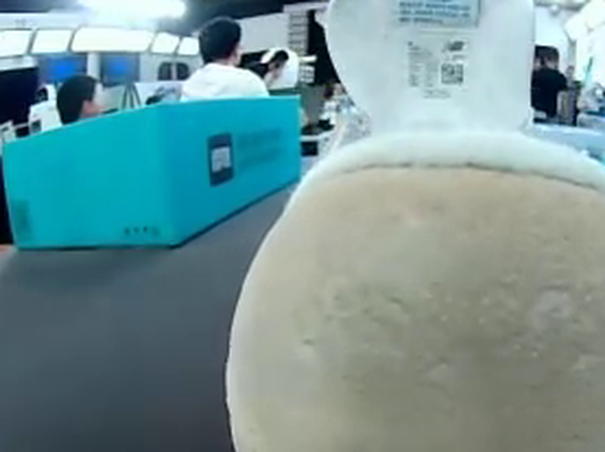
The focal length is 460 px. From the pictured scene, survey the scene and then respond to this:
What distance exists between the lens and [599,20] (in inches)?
179.64

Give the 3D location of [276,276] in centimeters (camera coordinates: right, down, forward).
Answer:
(-0.4, 0.7, 6.5)

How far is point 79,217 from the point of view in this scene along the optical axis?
1.610 ft

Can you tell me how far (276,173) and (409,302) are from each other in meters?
0.633

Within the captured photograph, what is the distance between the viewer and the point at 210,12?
6049 mm

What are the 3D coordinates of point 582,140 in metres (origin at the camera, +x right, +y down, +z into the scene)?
(1.235, -0.438, 1.816)

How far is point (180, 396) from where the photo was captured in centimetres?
21.2

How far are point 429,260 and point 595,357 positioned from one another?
0.025m

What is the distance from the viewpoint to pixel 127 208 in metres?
0.461

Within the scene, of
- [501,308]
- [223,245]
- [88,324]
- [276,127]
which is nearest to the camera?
[501,308]

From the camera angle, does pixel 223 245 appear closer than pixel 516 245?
No

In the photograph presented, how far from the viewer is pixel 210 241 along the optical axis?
0.466m

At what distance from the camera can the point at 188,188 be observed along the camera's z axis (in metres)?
0.472

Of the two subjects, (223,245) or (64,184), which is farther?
(64,184)

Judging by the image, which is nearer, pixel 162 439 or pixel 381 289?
pixel 381 289

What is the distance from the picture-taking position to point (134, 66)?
5841mm

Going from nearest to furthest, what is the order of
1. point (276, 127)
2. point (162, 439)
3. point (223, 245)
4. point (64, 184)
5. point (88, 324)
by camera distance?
point (162, 439)
point (88, 324)
point (223, 245)
point (64, 184)
point (276, 127)

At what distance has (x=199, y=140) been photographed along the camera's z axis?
1.591 feet

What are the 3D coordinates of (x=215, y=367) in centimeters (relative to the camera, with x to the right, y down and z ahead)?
(-4.9, 7.1, 23.4)

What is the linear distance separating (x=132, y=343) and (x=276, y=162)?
440 millimetres

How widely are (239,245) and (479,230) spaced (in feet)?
1.291

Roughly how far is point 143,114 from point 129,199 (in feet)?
0.283

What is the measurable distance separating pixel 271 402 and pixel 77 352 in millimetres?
254
